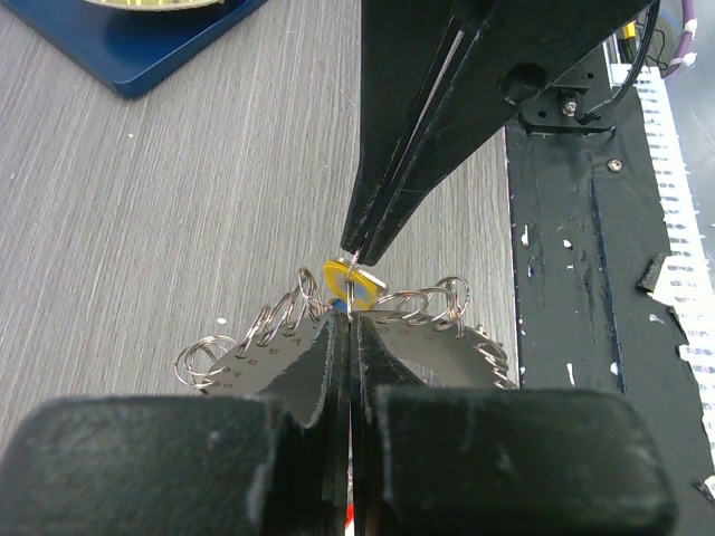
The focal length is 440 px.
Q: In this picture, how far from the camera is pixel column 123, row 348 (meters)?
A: 0.277m
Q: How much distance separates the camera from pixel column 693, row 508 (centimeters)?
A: 23.7cm
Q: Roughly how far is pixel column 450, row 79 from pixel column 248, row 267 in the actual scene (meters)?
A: 0.229m
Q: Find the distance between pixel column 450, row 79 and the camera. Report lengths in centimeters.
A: 9.0cm
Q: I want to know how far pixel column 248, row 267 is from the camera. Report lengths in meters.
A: 0.296m
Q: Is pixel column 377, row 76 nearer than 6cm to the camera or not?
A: nope
